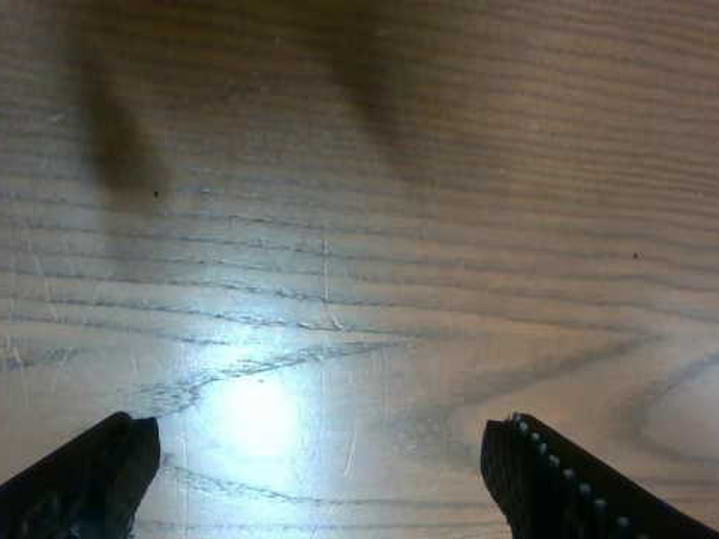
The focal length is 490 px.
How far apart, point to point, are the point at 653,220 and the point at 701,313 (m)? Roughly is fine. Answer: 0.06 meters
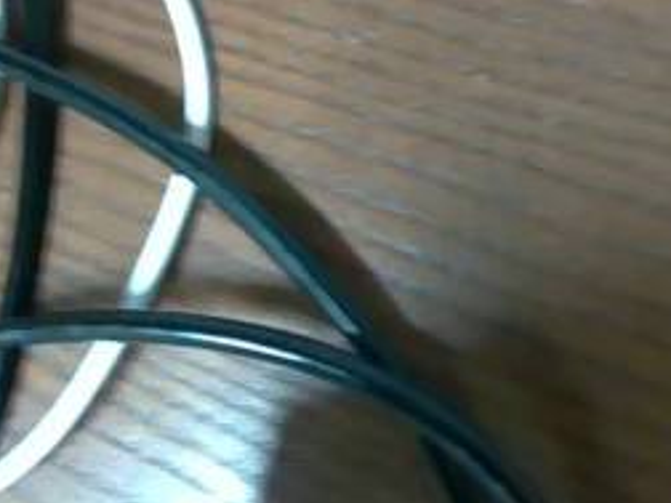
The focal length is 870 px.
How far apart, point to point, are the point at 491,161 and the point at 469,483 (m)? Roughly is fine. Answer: 0.04 meters
